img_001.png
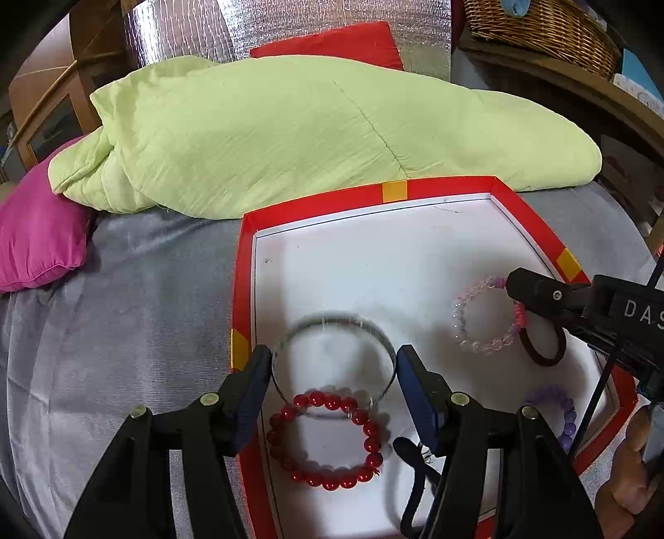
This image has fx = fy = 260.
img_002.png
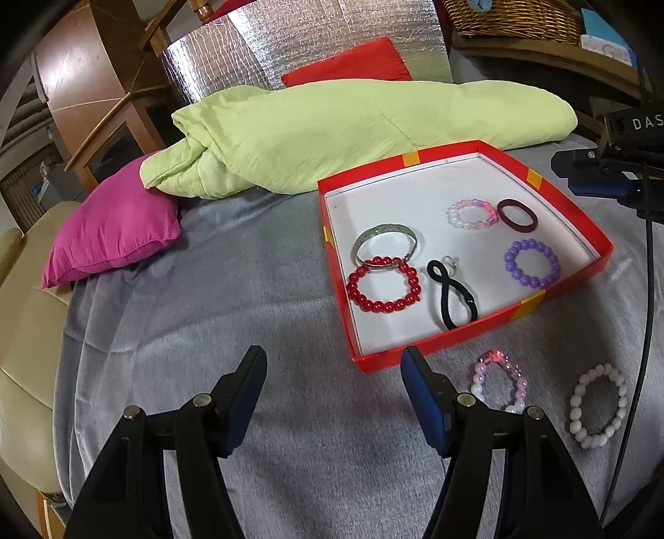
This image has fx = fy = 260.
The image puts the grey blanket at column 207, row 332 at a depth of 0.261 metres.
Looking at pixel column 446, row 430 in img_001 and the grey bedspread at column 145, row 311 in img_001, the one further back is the grey bedspread at column 145, row 311 in img_001.
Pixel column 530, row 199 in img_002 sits 0.226 metres from the camera.
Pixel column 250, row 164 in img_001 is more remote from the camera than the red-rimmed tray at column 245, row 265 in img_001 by 0.029 metres.
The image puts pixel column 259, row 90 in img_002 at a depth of 0.423 metres.
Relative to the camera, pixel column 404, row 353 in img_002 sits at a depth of 0.112 metres.
